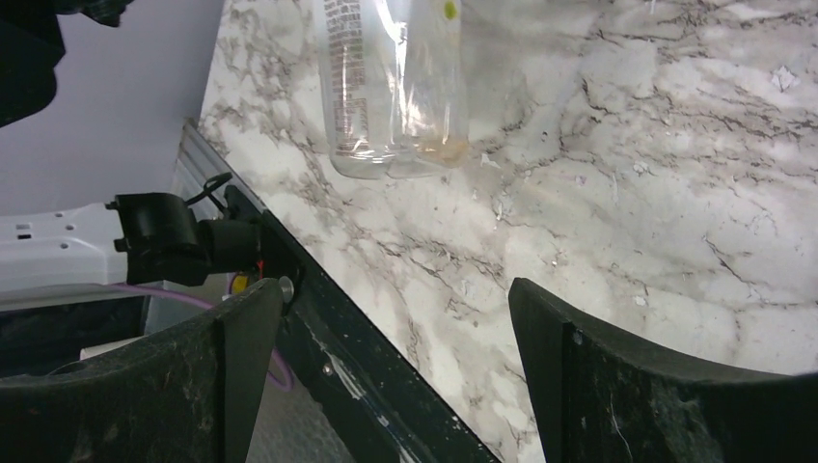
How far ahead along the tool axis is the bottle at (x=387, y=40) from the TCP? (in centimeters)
The along-axis distance from the fingertips to the bottle at (x=387, y=40) works out to 7.8 centimeters.

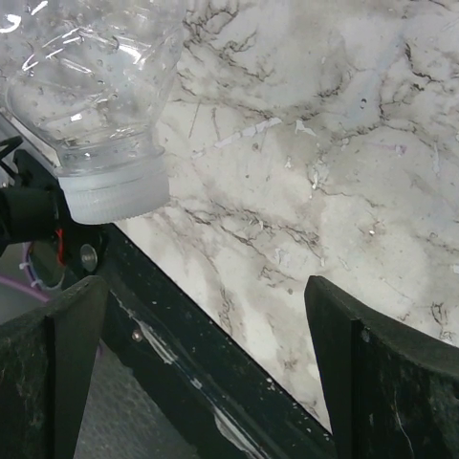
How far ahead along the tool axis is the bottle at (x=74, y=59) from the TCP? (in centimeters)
The along-axis distance from the fingertips to the bottle at (x=74, y=59) works out to 1.3 centimeters.

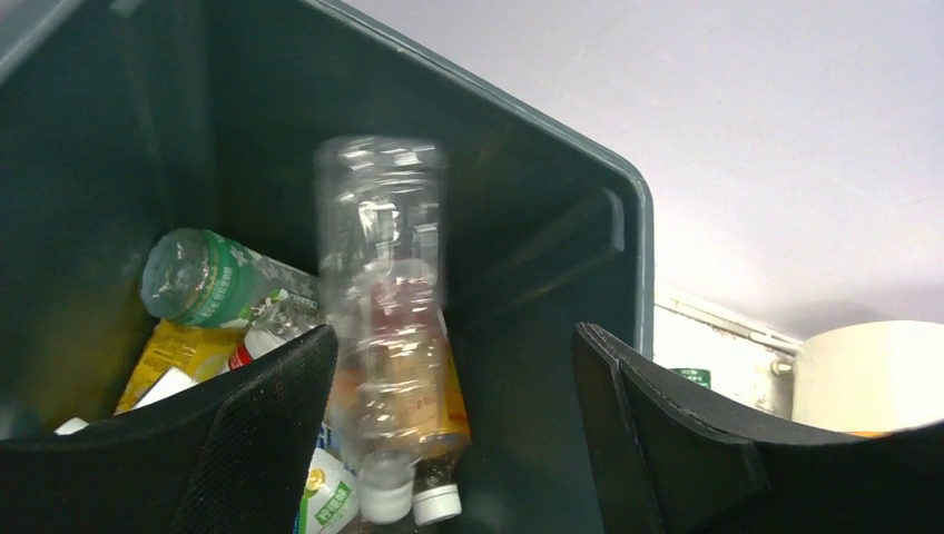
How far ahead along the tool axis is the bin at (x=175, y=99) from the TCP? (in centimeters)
The along-axis distance from the fingertips to the bin at (x=175, y=99) works out to 15.0 centimeters.

